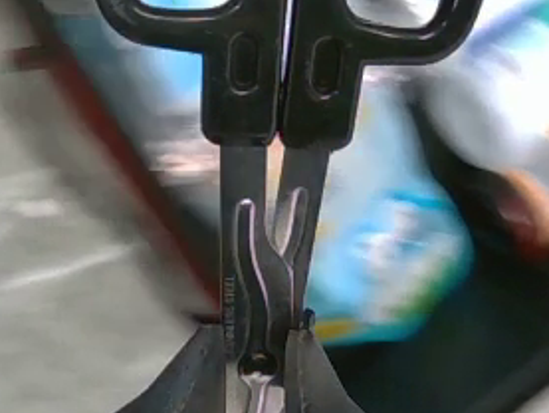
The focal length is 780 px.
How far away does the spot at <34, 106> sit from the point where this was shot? 10.6 in.
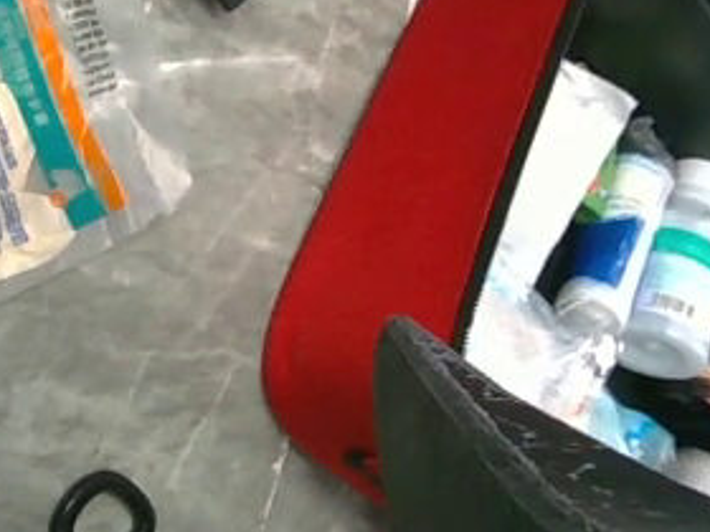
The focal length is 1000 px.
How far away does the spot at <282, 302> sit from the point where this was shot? 13.8 in.
